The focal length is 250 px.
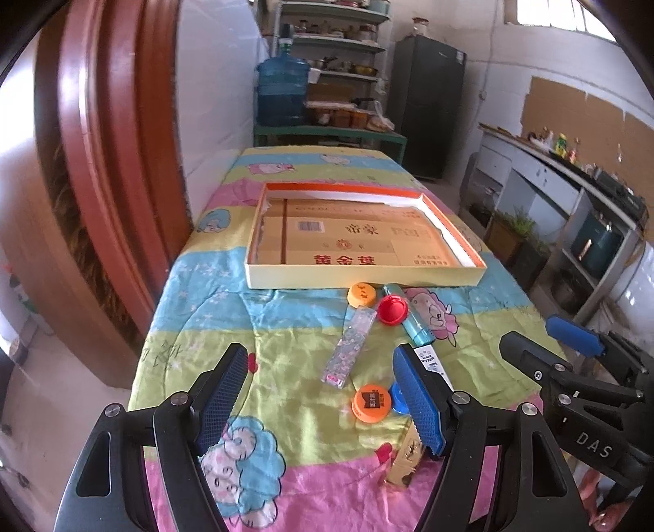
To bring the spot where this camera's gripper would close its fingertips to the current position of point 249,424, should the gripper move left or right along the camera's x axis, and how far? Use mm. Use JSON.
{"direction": "left", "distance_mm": 54}

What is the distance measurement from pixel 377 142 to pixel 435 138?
1.951ft

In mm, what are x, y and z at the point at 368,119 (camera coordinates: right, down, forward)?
(250, -873, 1158)

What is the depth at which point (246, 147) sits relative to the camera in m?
0.853

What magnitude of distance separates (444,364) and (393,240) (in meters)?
0.195

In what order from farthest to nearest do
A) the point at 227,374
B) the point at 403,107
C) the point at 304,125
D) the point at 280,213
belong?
the point at 403,107 → the point at 304,125 → the point at 280,213 → the point at 227,374

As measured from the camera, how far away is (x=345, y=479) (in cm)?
13.5

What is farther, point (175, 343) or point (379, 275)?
point (379, 275)

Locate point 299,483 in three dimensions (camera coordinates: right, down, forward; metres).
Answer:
(-0.015, 0.138, 0.131)

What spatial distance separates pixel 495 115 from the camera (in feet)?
4.805

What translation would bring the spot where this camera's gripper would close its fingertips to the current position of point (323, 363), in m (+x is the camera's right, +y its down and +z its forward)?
(0.002, 0.036, 0.077)

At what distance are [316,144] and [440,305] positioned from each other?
75.09 inches

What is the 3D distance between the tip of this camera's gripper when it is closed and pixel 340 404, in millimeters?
81

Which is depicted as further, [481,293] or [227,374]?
[481,293]

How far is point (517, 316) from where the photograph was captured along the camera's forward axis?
0.862 ft

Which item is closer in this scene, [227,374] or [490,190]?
[227,374]

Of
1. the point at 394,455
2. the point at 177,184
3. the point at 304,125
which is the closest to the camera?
the point at 394,455

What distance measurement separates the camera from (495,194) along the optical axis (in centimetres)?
129.1

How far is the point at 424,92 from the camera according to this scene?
1.624 metres

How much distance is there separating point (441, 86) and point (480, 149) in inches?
36.21

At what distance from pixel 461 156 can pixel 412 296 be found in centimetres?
247.9

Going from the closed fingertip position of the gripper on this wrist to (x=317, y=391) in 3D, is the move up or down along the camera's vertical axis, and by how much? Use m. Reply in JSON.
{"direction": "down", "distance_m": 0.054}

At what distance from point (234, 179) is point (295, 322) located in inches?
16.37

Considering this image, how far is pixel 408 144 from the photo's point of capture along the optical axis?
1972 mm

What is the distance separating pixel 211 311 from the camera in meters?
0.236

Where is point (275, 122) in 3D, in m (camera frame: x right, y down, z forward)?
(-0.232, -0.791, 1.075)

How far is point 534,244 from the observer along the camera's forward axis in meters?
1.001
